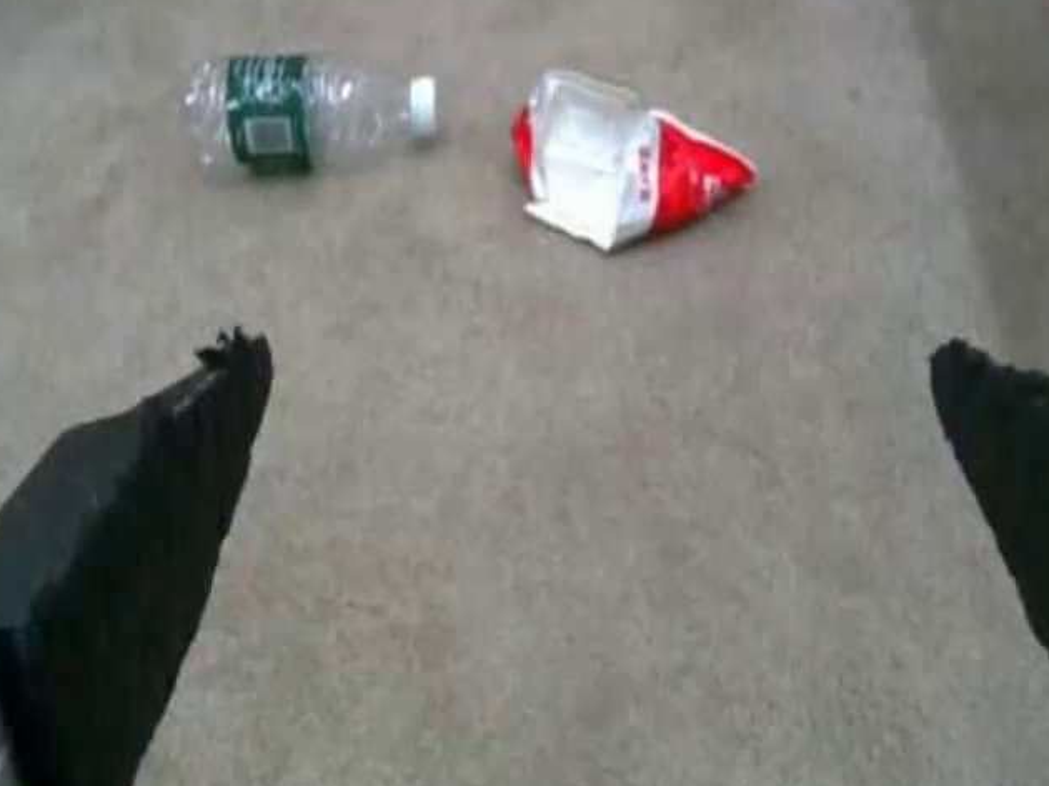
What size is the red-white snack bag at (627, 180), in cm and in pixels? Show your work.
Actual size ~ 13.4 cm
Opposite edges: (516, 115), (695, 220)
Size in pixels = sqrt((695 - 516)**2 + (220 - 115)**2) = 208 px
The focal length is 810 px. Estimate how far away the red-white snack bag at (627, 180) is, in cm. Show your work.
Distance = focal length * actual size / size in pixels = 810 * 13.4 / 208 = 52.2 cm
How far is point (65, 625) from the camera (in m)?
0.076
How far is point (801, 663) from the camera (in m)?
0.348
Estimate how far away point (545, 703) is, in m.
0.346
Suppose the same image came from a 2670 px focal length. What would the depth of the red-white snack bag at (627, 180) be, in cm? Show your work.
Distance = focal length * actual size / size in pixels = 2670 * 13.4 / 208 = 172.0 cm
